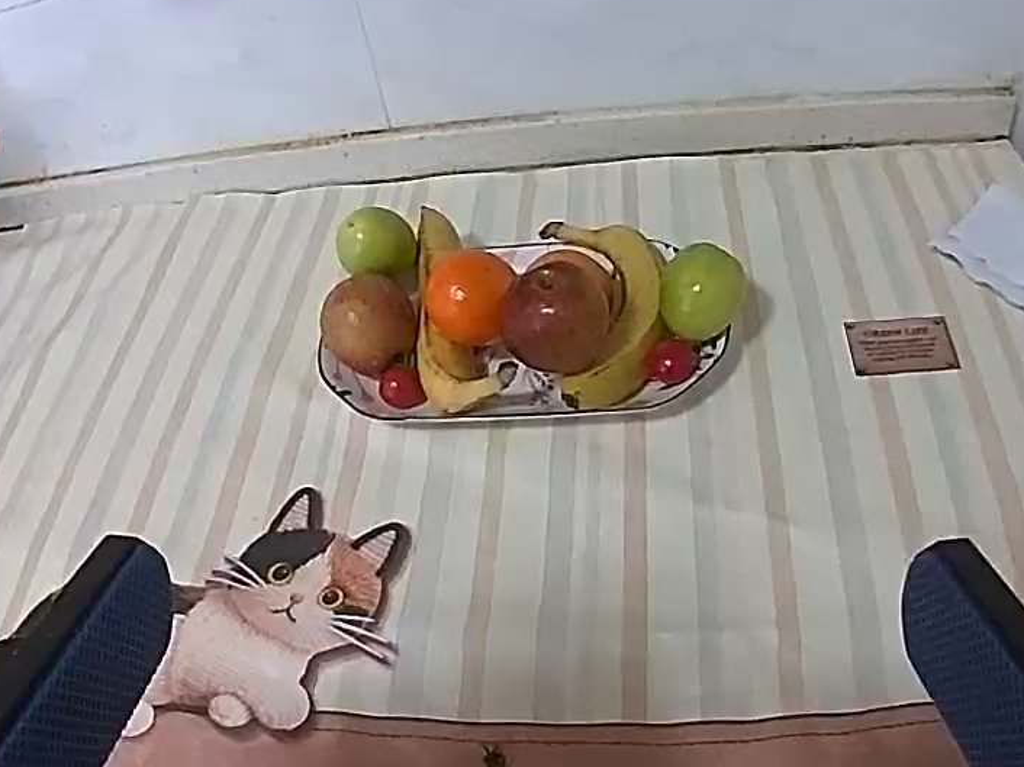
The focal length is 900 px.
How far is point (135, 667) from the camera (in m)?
0.10
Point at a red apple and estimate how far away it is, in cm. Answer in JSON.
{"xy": [559, 312], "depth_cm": 51.3}
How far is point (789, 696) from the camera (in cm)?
41.5
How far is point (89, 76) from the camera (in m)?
0.74
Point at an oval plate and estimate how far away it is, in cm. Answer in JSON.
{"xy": [692, 383], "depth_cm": 54.4}
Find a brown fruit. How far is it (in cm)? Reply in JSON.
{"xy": [366, 324], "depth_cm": 57.0}
